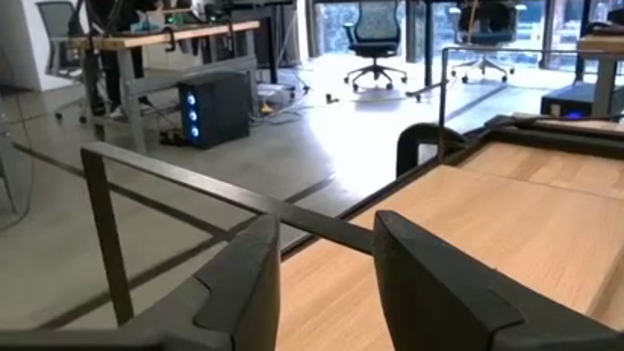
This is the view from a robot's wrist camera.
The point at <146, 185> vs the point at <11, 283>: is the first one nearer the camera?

No.

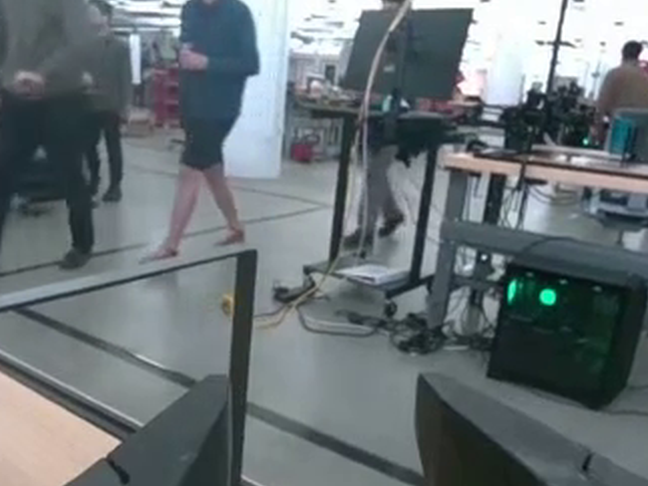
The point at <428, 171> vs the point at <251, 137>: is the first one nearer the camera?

Yes.

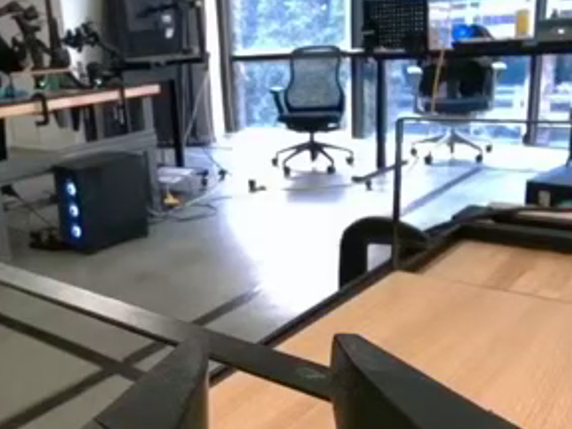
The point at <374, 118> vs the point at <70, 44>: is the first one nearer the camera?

No.

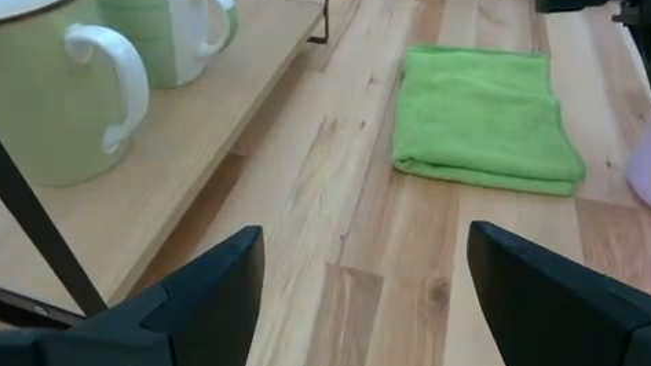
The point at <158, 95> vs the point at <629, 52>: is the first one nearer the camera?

Yes.

